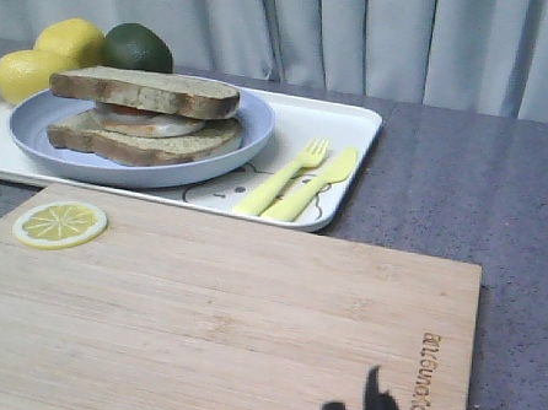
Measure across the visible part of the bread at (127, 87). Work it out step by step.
Real size ≈ 15.5 cm
Opposite edges: (52, 75), (238, 105)
Size in pixels = sqrt((238 - 52)^2 + (105 - 75)^2) = 188 px
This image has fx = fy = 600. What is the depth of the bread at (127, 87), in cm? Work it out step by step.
Depth = focal length * real size / size in pixels = 600 * 15.5 / 188 = 49.5 cm
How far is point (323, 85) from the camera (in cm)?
74.8
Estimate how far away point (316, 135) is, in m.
0.619
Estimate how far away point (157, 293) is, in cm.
36.7
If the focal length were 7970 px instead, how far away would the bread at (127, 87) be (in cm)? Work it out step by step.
Depth = focal length * real size / size in pixels = 7970 * 15.5 / 188 = 657.1 cm
